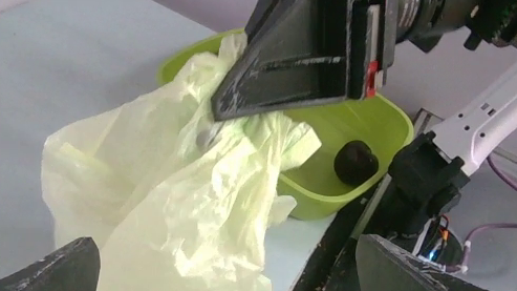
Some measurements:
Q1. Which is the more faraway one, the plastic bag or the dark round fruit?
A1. The dark round fruit.

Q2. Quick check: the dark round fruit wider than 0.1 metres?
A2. No.

